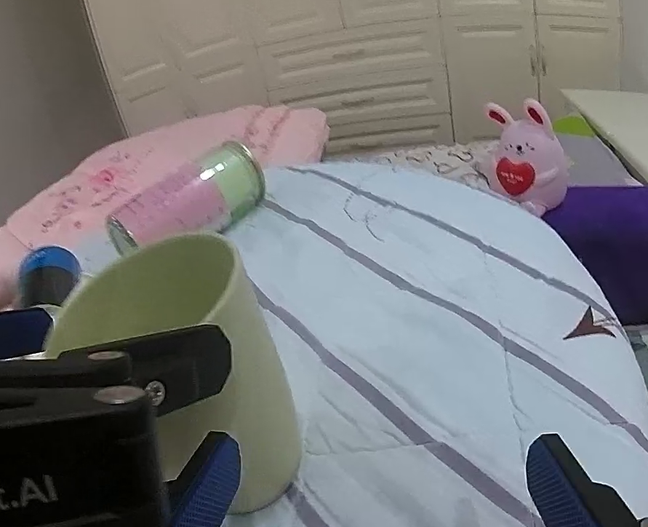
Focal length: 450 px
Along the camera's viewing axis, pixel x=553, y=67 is 161.3 cm out.
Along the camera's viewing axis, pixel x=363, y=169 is 42.8 cm out.
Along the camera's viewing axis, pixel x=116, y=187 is 114.9 cm out.
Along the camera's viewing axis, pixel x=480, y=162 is 136.4 cm out.
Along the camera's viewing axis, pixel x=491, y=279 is 25.4 cm out.
